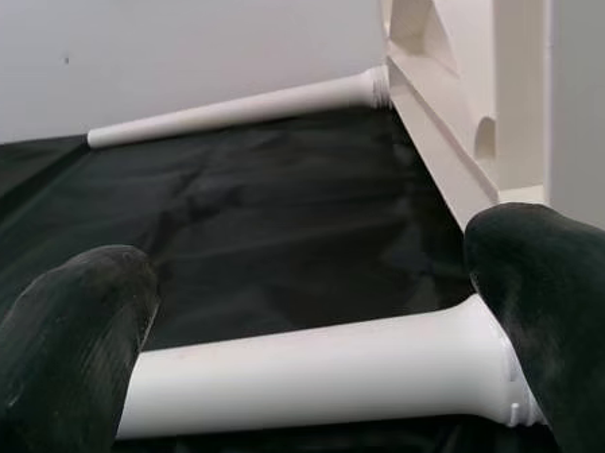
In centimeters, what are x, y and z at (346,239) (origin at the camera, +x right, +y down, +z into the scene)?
(2.9, 0.8, 37.1)

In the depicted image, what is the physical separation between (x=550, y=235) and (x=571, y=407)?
0.079ft

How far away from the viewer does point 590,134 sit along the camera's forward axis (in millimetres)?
154

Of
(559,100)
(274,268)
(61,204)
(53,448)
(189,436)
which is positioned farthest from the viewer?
(61,204)

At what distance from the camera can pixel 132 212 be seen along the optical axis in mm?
467

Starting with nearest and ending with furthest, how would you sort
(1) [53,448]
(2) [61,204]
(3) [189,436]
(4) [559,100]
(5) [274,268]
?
(1) [53,448] → (4) [559,100] → (3) [189,436] → (5) [274,268] → (2) [61,204]

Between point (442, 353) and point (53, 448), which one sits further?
point (442, 353)

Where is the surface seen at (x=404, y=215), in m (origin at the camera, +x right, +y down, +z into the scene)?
(0.071, -0.008, 0.390)

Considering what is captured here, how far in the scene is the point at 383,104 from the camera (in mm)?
597

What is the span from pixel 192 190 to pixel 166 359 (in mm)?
306

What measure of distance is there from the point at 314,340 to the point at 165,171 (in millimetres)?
398

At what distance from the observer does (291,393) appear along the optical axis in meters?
0.185

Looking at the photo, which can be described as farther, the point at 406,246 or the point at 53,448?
the point at 406,246

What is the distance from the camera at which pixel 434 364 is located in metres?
0.176

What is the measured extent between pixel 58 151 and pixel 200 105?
0.628 feet

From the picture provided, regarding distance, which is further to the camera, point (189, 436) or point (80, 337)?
point (189, 436)

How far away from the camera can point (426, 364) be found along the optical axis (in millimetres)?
177

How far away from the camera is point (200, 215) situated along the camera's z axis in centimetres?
43.8

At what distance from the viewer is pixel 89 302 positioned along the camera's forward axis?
7.4 cm

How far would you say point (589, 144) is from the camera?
15.6 centimetres

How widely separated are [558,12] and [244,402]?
0.149 meters

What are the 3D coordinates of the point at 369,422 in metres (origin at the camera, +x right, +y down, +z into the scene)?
(0.025, 0.075, 0.213)

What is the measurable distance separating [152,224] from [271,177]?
11.7 centimetres
